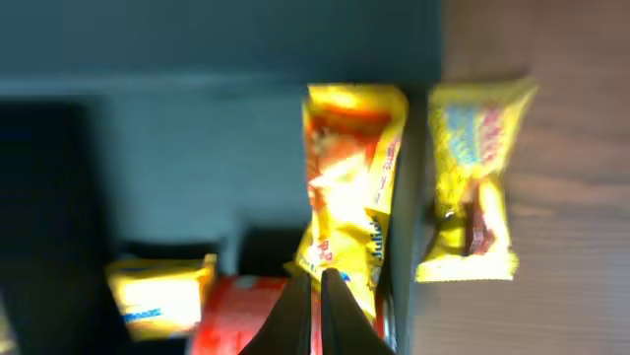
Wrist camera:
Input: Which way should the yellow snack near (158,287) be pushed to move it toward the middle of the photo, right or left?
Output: Right.
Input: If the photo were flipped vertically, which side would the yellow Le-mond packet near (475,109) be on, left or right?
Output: Right.
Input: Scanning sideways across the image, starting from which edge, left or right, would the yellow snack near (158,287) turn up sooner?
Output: Left.
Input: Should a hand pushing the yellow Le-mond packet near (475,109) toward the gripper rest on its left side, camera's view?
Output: No.
